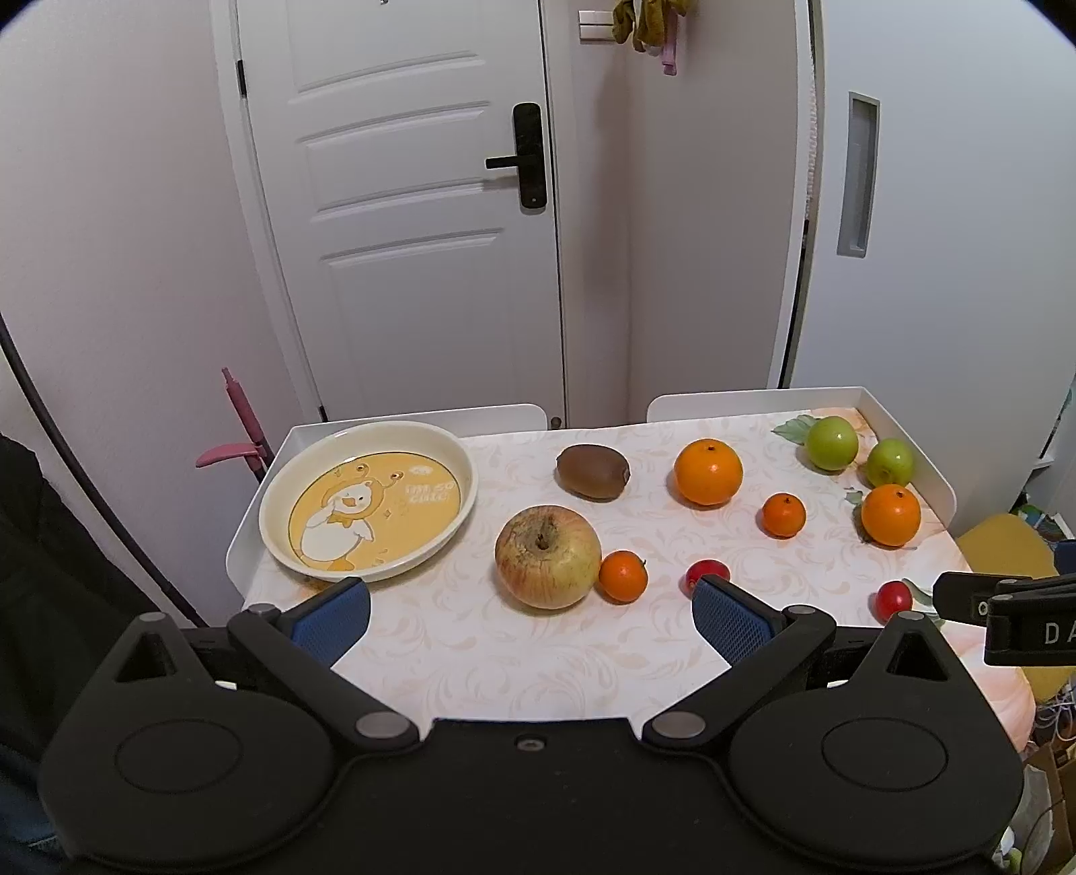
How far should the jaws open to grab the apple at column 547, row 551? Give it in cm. 7.5 cm
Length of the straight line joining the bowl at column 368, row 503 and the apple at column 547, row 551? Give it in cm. 20.1 cm
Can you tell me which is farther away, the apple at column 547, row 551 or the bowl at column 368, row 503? the bowl
